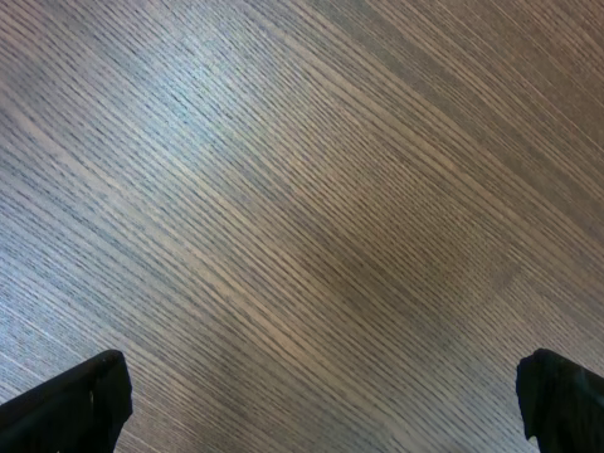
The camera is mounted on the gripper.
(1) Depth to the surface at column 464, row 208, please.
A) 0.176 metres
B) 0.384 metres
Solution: A) 0.176 metres
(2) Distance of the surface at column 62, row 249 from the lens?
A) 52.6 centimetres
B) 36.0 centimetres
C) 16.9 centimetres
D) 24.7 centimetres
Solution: C) 16.9 centimetres
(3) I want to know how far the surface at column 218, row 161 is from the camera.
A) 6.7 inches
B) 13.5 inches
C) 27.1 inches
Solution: A) 6.7 inches
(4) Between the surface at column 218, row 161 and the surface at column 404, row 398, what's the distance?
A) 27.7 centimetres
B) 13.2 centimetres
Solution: B) 13.2 centimetres
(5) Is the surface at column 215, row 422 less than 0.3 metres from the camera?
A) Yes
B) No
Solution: A) Yes
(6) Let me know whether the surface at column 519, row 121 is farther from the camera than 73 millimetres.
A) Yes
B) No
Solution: A) Yes
